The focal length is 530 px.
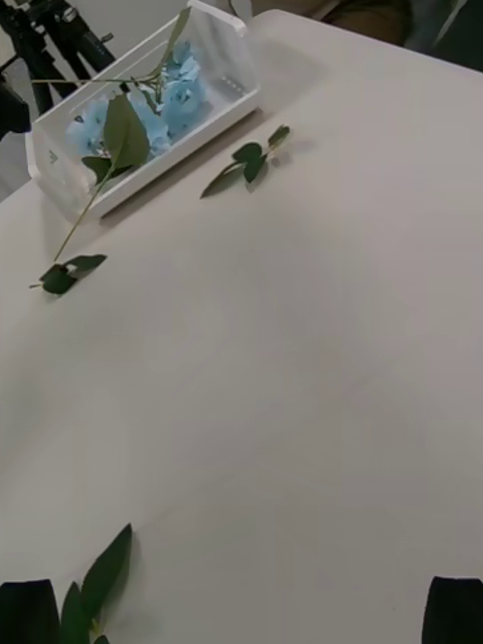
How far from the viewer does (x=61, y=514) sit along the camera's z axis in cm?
48.3

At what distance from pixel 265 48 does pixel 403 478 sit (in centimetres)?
83.4

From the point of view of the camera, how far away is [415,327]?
0.434 m

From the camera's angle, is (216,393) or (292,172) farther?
(292,172)

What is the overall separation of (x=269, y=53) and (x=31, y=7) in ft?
1.851

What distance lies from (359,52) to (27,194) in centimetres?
67.6

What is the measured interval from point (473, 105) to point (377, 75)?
0.177 meters

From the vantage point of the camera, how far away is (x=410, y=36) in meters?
1.268

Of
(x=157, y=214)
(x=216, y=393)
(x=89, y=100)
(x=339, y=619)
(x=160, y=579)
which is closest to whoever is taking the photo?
(x=339, y=619)

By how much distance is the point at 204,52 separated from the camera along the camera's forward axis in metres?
0.911

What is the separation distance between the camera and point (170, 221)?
719 mm

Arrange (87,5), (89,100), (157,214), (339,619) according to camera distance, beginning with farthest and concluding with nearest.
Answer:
(87,5) > (89,100) > (157,214) > (339,619)

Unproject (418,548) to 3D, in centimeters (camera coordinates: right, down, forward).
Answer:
(11.2, 14.5, 33.0)

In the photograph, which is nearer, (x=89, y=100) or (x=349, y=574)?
(x=349, y=574)

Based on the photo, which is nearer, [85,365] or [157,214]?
[85,365]

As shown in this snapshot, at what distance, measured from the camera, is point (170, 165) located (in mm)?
781

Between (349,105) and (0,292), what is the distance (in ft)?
1.958

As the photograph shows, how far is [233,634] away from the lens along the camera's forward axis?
34.7 centimetres

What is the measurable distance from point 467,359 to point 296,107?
502 mm

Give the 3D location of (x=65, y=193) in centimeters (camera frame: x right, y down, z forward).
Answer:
(-27.2, -19.9, 80.6)

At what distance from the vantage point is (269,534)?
0.380m

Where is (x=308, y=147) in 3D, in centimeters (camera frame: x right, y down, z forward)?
(8.5, -22.4, 67.8)

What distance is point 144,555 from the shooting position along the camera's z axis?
1.363 ft
